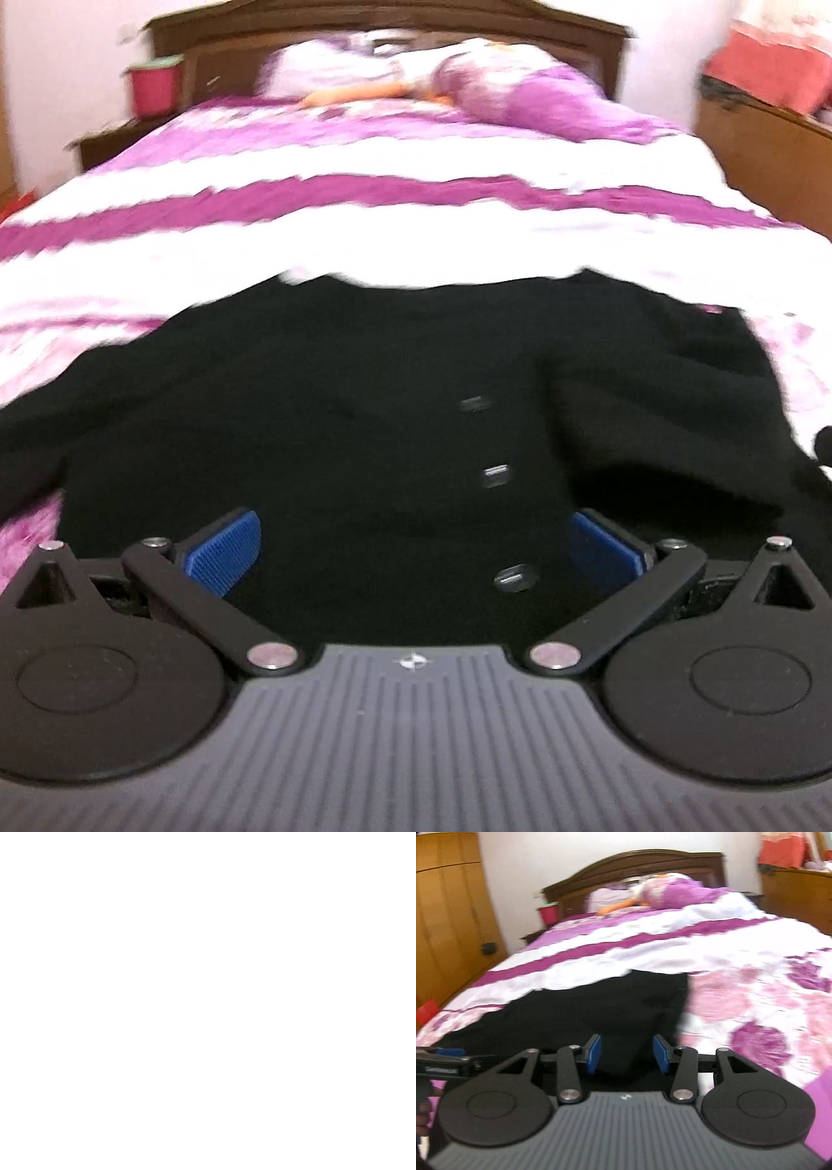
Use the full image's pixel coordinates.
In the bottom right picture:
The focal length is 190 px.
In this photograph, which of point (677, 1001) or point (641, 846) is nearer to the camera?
point (677, 1001)

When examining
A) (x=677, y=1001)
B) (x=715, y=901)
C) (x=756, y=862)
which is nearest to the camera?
(x=677, y=1001)

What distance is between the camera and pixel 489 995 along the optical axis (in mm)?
536

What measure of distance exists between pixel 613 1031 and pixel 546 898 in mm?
2373

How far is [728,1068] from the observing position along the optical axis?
0.067m

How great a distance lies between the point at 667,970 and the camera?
1.282 ft

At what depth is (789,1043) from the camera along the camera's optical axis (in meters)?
0.171

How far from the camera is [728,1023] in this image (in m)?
0.232

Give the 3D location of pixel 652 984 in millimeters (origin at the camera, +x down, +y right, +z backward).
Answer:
(-15, 46, -346)

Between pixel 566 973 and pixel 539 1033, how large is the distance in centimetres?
23.1

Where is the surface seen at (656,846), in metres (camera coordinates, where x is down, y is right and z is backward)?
(-1.598, 0.323, -1.658)

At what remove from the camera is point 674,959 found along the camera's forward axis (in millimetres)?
401

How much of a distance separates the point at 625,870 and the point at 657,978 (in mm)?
1966

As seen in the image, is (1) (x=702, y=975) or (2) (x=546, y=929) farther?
(2) (x=546, y=929)

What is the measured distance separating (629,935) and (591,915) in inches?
45.09

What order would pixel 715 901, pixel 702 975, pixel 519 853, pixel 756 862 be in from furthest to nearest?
pixel 519 853 > pixel 756 862 > pixel 715 901 > pixel 702 975

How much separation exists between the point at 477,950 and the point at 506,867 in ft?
4.006

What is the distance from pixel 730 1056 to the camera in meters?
0.078

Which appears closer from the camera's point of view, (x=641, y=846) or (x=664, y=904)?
(x=664, y=904)

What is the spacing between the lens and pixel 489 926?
210.8 cm

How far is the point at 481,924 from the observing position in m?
1.953

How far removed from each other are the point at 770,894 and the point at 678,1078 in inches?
94.97

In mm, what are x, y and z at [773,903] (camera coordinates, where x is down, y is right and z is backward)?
(-982, 1618, -1503)
